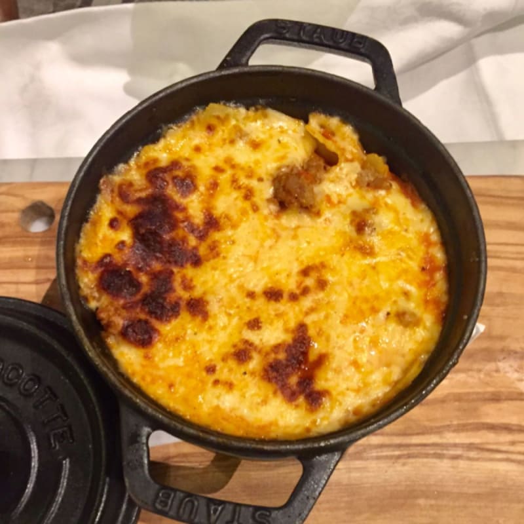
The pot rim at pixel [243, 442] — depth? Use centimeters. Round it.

Looks like 27 cm.

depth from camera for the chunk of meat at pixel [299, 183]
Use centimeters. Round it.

Somewhere near 31 cm.

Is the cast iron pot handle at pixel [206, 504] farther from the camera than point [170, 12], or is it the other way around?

Point [170, 12] is the farther one.

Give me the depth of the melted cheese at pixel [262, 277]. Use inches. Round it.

About 12 in.

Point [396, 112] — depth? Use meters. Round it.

It's 0.31 m away.

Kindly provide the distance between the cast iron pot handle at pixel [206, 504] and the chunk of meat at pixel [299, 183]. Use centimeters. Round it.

About 11 cm.

